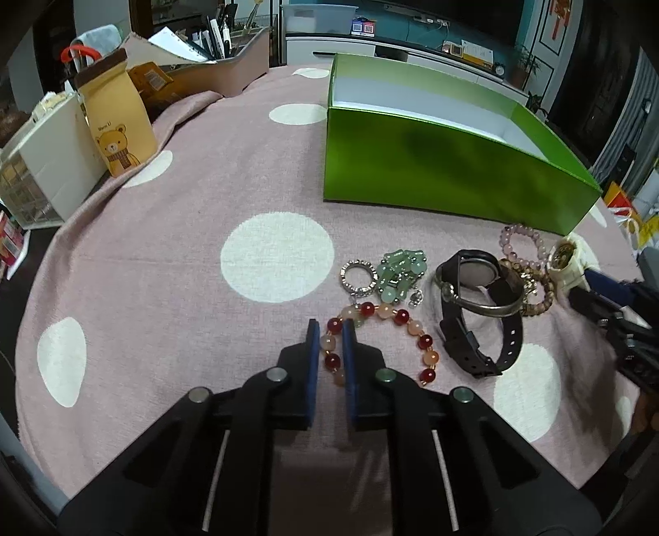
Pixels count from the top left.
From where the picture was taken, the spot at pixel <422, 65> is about 131.4 cm away.
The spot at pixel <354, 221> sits 17.4 cm from the camera.
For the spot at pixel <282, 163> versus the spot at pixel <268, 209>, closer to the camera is the spot at pixel <268, 209>.
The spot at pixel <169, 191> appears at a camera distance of 18.3 cm.
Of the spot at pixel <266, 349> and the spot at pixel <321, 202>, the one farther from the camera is the spot at pixel <321, 202>.
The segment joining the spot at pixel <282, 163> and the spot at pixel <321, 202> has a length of 6.0 cm.
